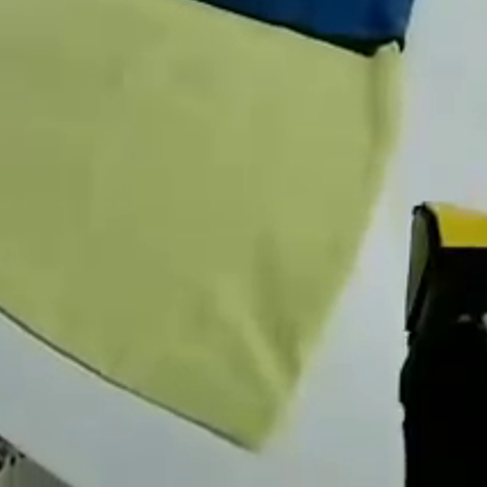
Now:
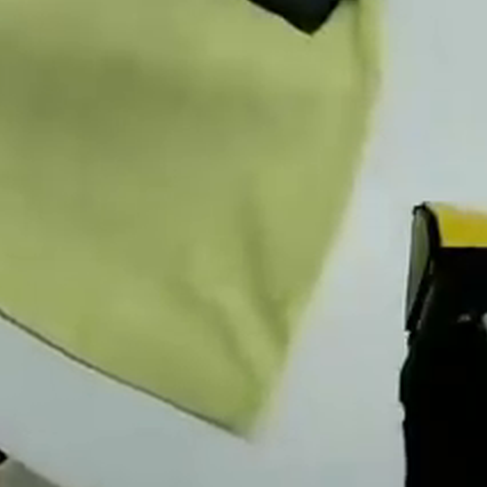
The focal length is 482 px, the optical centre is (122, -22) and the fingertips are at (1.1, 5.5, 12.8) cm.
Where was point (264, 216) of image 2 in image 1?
[277, 245]
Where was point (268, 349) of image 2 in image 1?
[280, 370]
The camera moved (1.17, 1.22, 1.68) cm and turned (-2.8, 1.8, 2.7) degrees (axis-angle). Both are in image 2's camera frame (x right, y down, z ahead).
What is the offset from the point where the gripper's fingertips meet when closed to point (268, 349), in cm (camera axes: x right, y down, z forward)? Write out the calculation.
In image 1: (280, 370)
Lens distortion: too large to triangulate
Estimated depth: about 14.1 cm
Right of the camera: about 5.7 cm
Down from the camera: about 14.5 cm
Offset = (right, down, depth) - fingertips = (5.7, 14.5, 14.1) - (1.1, 5.5, 12.8) = (4.6, 9.0, 1.3) cm
Between the fingers? no
